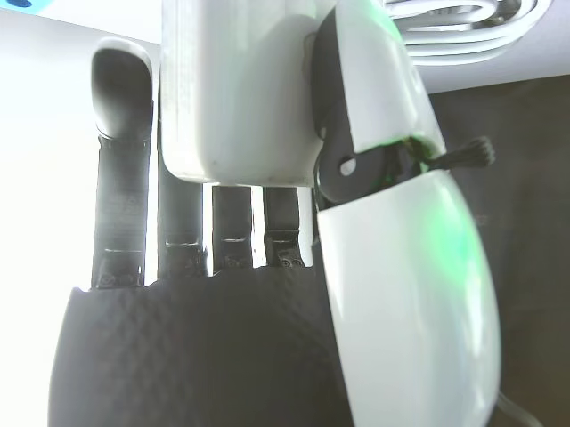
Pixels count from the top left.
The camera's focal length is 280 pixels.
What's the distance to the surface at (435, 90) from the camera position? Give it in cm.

53.8 cm

